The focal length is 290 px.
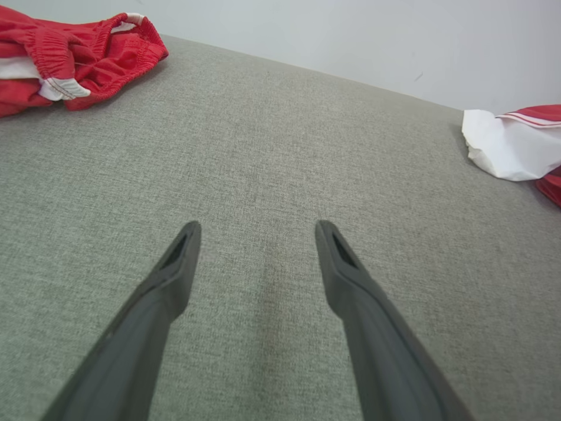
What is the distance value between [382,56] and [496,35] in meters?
0.205

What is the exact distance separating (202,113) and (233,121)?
0.085 ft

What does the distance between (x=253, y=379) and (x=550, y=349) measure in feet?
0.564

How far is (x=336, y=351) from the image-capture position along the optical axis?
142mm

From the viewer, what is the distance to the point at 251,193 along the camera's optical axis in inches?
7.18

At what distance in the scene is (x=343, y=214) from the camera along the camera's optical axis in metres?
0.191

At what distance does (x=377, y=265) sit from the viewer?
0.571 ft

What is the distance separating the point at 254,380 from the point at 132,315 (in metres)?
0.082

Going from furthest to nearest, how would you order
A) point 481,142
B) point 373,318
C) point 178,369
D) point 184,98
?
1. point 481,142
2. point 184,98
3. point 178,369
4. point 373,318

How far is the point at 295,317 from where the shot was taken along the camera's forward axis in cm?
14.6

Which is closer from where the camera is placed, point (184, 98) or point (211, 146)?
point (211, 146)

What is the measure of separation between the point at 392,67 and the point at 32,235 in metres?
0.629

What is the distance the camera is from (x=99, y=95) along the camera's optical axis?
0.622 ft

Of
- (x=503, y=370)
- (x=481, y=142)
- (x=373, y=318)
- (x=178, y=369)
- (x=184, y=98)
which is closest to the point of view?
(x=373, y=318)

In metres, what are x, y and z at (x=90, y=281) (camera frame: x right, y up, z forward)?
(-0.090, -0.034, 0.130)

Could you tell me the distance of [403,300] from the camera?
0.544ft

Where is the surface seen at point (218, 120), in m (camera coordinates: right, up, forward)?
(-0.049, 0.071, 0.223)

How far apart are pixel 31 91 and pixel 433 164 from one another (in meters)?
0.302

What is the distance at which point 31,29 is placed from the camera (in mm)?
155

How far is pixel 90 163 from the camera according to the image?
166mm

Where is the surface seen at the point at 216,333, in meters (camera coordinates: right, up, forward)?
(-0.029, -0.057, 0.133)

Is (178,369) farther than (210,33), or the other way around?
(210,33)

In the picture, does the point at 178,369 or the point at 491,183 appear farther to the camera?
the point at 491,183
